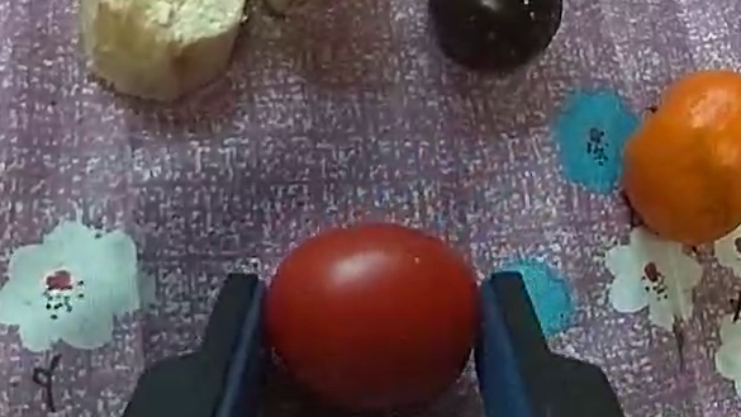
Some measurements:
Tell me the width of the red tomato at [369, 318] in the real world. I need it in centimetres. 3.1 cm
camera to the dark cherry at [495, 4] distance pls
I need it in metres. 0.148 m
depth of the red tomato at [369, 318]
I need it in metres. 0.106 m
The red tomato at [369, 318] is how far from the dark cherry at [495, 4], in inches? 2.7 in
